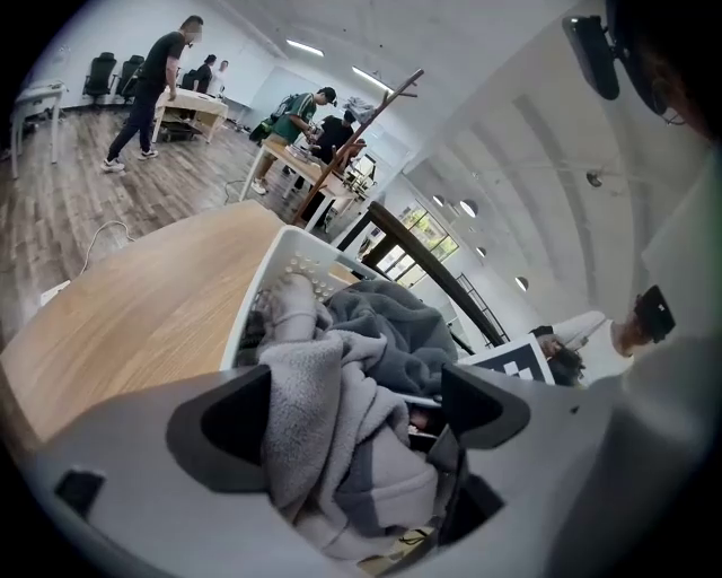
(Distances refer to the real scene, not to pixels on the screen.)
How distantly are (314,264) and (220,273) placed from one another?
9.39 inches

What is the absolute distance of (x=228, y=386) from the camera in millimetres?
50

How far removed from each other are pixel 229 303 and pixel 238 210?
1.232 feet

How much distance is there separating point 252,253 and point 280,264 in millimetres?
256

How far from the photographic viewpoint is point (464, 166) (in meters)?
3.760

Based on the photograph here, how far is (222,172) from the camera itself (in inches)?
68.46

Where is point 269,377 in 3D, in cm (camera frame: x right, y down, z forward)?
(-4.6, 4.7, 7.4)

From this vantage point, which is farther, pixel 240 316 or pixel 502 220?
pixel 502 220

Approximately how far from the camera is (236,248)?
381mm

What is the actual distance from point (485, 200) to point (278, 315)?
234.30 inches

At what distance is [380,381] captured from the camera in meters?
0.154

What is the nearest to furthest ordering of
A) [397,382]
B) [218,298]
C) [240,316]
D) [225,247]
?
1. [240,316]
2. [397,382]
3. [218,298]
4. [225,247]

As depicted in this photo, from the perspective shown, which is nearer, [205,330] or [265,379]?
[265,379]

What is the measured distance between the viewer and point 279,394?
7.5 cm

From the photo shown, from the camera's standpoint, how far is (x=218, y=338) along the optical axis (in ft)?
0.771

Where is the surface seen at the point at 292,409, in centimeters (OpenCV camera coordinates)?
(-3.5, 6.6, 7.5)

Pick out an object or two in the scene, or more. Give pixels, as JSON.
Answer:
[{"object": "coat stand", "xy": [362, 125]}]

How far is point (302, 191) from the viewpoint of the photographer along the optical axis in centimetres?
311.1
